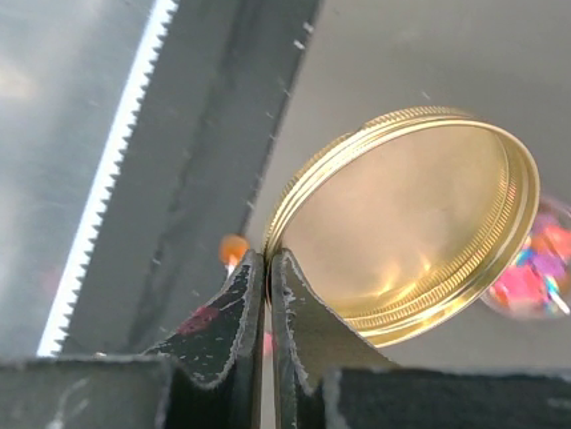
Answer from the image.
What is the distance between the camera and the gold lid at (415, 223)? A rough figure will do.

161 mm

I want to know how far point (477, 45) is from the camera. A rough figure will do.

404 mm

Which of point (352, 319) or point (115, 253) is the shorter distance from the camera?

point (352, 319)

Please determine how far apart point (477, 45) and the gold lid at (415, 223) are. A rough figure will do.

299 mm

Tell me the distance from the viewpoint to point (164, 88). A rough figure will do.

420 mm

